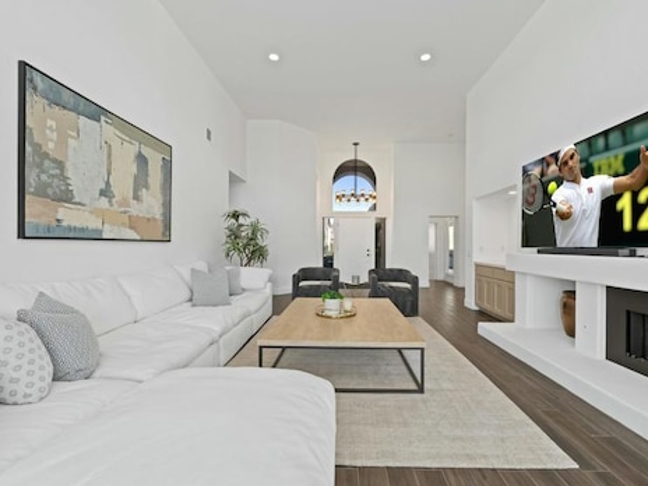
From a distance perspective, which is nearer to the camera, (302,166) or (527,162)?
(527,162)

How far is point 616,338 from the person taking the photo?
2.98 metres

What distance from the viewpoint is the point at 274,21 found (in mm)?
4725

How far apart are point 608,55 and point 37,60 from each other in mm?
4332

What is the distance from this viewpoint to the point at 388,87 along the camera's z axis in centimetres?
650

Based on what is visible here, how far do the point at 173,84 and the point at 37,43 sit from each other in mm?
2239

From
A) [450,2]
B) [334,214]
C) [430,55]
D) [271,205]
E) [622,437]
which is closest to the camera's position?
[622,437]

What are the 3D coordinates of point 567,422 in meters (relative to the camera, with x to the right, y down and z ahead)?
(1.49, 1.09, 2.33)

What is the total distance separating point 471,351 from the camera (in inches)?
155

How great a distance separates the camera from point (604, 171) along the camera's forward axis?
3193 mm

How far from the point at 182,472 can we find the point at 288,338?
1787mm

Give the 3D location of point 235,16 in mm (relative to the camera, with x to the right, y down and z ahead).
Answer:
(-1015, -2611, 4652)

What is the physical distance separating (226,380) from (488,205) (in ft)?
19.5

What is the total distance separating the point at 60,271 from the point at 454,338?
151 inches

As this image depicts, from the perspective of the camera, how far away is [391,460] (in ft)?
6.37

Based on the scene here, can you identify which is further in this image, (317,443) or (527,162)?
(527,162)

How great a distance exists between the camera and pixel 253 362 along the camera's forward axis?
3490mm

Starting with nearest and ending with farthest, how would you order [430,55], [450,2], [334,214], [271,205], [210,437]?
[210,437] < [450,2] < [430,55] < [271,205] < [334,214]

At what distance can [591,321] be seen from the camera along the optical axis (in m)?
3.20

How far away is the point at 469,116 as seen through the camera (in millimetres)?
6686

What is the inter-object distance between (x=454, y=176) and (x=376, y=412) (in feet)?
27.6

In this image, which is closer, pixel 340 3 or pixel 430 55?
pixel 340 3

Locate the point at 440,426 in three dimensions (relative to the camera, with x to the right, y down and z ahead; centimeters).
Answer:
(70, 109, 230)
